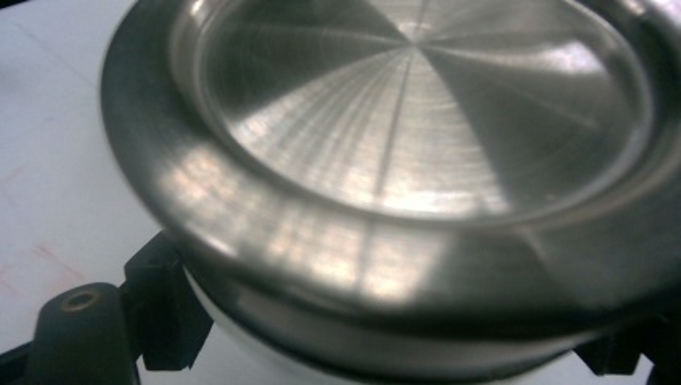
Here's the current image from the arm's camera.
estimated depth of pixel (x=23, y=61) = 0.323m
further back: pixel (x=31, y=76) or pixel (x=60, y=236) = pixel (x=31, y=76)
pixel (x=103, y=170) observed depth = 0.234m
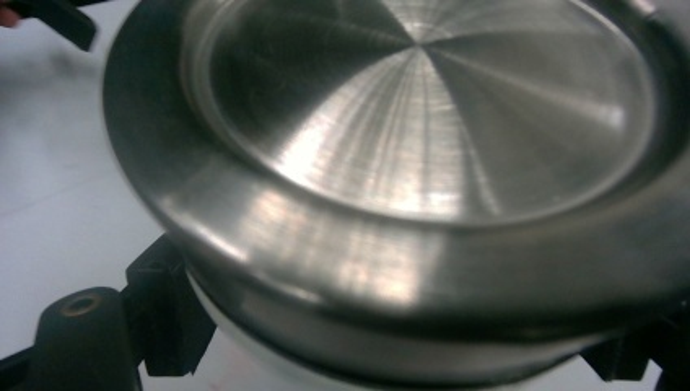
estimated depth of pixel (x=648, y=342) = 0.068m
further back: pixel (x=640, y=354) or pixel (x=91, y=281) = pixel (x=91, y=281)
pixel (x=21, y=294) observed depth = 0.179m
